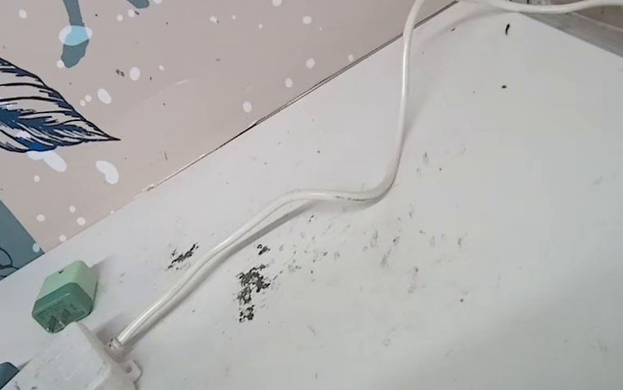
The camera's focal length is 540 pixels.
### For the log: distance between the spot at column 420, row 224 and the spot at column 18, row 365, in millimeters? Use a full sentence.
The vector from the spot at column 420, row 224 to the spot at column 18, row 365 has a length of 334 mm.

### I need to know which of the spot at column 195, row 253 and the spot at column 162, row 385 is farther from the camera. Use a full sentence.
Of the two, the spot at column 195, row 253 and the spot at column 162, row 385, the farther is the spot at column 195, row 253.

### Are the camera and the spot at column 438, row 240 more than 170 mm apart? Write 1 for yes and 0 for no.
1

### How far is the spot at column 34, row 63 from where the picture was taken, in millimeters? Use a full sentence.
The spot at column 34, row 63 has a depth from the camera of 524 mm.

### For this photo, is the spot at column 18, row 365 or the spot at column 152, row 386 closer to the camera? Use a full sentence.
Measured from the camera, the closer of the spot at column 18, row 365 and the spot at column 152, row 386 is the spot at column 152, row 386.

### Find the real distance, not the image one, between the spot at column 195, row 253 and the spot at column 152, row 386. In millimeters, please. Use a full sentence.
The distance from the spot at column 195, row 253 to the spot at column 152, row 386 is 115 mm.

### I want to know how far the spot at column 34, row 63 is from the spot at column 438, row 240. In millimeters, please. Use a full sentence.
The segment joining the spot at column 34, row 63 and the spot at column 438, row 240 has a length of 425 mm.

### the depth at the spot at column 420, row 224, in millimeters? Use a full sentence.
The spot at column 420, row 224 lies at roughly 336 mm from the camera.

